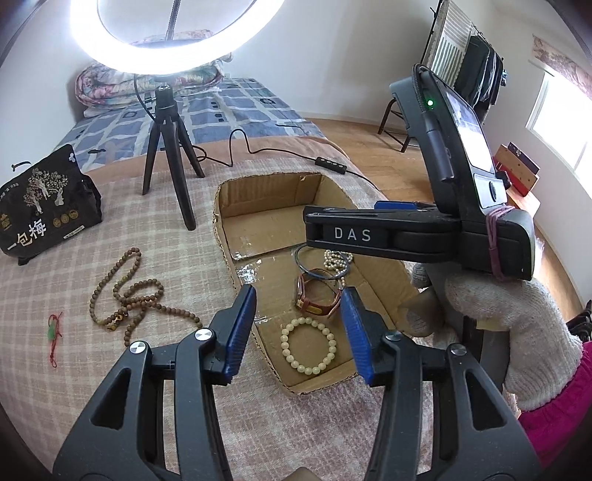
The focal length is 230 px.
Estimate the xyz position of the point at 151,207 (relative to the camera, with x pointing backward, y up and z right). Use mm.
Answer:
(-316, 41, -237)

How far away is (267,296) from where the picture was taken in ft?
0.832

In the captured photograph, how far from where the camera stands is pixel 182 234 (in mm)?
296

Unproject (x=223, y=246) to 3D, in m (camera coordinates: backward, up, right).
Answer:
(-0.217, -0.013, -0.072)

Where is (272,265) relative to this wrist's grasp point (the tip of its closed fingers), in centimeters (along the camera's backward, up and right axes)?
(-15.2, -0.5, -3.0)

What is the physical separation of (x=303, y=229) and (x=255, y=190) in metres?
0.089

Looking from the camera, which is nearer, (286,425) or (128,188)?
(286,425)

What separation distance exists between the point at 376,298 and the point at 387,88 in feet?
6.937

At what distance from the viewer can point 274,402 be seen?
177 mm

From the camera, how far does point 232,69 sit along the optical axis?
3.885 ft

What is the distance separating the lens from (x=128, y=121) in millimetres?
574

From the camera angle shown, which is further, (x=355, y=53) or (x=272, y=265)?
(x=355, y=53)

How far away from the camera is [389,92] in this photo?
5.582ft

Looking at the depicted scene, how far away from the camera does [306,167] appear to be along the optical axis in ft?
1.544

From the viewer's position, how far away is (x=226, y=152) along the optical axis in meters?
0.460

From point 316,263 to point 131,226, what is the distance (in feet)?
0.931

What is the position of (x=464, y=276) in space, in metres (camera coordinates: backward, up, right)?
(-0.084, -0.020, 0.079)

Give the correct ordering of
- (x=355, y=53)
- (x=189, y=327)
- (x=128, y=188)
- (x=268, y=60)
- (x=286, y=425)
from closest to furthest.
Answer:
(x=286, y=425) → (x=189, y=327) → (x=128, y=188) → (x=268, y=60) → (x=355, y=53)

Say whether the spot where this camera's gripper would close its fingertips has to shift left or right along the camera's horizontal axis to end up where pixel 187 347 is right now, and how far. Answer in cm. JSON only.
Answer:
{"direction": "left", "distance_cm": 3.7}

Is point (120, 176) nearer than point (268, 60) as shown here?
Yes

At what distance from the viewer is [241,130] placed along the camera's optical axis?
0.579m

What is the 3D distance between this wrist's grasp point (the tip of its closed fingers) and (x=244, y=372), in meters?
0.131

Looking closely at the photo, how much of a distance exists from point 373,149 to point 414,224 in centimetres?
159.9

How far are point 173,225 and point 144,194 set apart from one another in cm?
10.7

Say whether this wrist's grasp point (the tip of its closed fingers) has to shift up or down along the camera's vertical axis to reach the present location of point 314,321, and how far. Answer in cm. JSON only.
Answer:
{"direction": "down", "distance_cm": 6.0}

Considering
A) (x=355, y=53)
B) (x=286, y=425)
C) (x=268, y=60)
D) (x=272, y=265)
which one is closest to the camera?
(x=286, y=425)

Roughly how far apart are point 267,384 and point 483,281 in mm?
205
